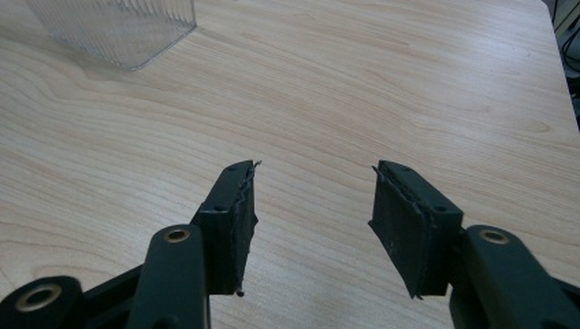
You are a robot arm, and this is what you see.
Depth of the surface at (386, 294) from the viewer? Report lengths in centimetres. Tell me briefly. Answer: The z-distance from the camera to the surface at (386, 294) is 14.1 centimetres.
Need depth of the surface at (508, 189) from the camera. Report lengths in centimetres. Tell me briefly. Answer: Seen from the camera, the surface at (508, 189) lies at a depth of 18.1 centimetres.
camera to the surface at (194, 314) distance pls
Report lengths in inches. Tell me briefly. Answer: The surface at (194, 314) is at a depth of 1.9 inches.
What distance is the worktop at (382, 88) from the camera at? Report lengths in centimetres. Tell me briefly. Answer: Along the camera's viewing axis, the worktop at (382, 88) is 23.1 centimetres out.
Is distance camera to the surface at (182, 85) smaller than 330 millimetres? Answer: yes
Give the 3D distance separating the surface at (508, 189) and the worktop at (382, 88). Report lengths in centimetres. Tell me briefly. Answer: The 3D distance between the surface at (508, 189) and the worktop at (382, 88) comes to 10.9 centimetres.
